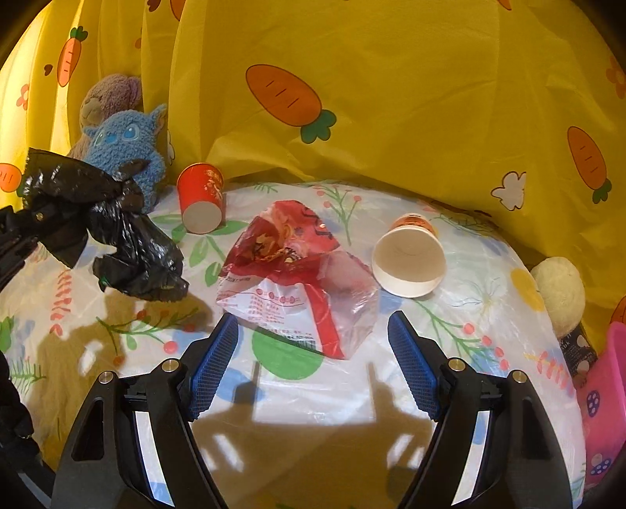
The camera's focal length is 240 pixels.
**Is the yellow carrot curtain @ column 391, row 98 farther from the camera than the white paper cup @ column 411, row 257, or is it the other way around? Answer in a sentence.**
Between the yellow carrot curtain @ column 391, row 98 and the white paper cup @ column 411, row 257, the object deeper in the scene is the yellow carrot curtain.

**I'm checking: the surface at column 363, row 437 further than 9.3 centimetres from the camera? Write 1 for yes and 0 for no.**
1

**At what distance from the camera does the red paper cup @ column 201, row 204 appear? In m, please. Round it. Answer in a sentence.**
In this image, the depth of the red paper cup @ column 201, row 204 is roughly 0.26 metres.

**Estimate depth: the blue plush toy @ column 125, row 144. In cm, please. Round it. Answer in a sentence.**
Measured from the camera, the blue plush toy @ column 125, row 144 is 27 centimetres away.

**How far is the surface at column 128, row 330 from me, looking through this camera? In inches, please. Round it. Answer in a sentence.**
Relative to the camera, the surface at column 128, row 330 sits at a depth of 7 inches.

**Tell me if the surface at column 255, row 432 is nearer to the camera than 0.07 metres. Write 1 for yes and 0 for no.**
0

